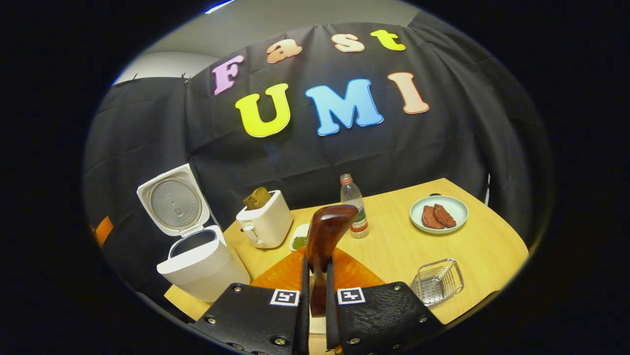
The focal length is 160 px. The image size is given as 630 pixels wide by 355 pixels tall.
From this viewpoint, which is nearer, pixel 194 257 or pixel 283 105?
pixel 194 257

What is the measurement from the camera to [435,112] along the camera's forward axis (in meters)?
0.582

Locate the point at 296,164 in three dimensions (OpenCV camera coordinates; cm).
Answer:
(-10.2, -9.7, 82.9)

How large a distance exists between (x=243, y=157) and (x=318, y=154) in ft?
1.441

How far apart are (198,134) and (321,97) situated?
859mm

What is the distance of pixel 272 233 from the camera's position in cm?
50.8

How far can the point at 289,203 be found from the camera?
0.909 metres

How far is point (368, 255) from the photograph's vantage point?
0.373 meters

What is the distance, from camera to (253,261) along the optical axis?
46.5 cm

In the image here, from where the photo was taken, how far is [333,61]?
61.6 centimetres

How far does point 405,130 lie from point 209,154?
116.5 cm

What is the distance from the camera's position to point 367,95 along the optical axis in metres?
0.652

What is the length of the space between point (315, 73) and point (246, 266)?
103.2 cm

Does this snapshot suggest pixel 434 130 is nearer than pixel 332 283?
No

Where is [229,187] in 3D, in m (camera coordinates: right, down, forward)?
(-0.564, 0.051, 0.926)

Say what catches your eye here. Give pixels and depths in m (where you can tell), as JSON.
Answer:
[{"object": "toaster", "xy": [266, 224], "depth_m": 0.490}, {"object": "plate", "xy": [437, 214], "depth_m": 0.361}, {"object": "wooden spoon", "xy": [325, 242], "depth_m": 0.095}, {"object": "divided dish", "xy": [299, 242], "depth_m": 0.513}, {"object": "rice cooker", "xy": [199, 259], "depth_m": 0.216}, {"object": "chopstick holder", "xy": [437, 281]}]

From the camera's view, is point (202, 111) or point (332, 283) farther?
point (202, 111)

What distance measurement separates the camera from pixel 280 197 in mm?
623
